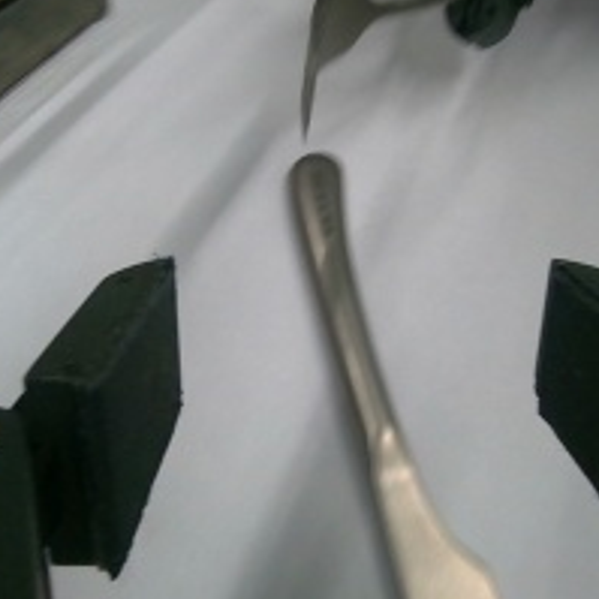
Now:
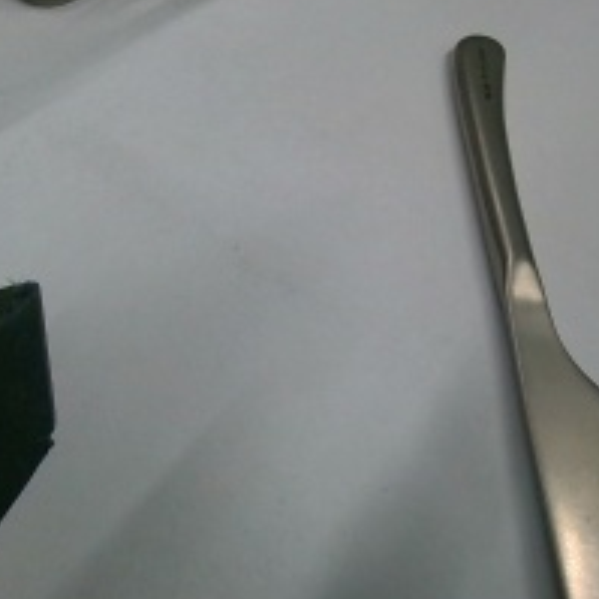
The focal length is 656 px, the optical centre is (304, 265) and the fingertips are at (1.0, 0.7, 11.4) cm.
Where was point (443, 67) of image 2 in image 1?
[282, 190]
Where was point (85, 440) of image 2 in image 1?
out of view
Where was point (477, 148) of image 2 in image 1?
[320, 291]
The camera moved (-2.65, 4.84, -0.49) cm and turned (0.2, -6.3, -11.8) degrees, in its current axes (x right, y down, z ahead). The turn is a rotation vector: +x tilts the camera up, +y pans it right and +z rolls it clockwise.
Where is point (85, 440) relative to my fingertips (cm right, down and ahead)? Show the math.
Same point in image 1: out of view, so can't triangulate
Depth by eye ≈ 12.7 cm
Right of the camera = (x - centre x) * depth / focal length = (85 - 304) * 12.7 / 656 = -4.2 cm
Down from the camera = (y - centre y) * depth / focal length = (440 - 265) * 12.7 / 656 = 3.4 cm
Offset = (right, down, depth) - fingertips = (-4.2, 3.4, 12.7) - (1.0, 0.7, 11.4) = (-5.2, 2.7, 1.3) cm
Between the fingers? no
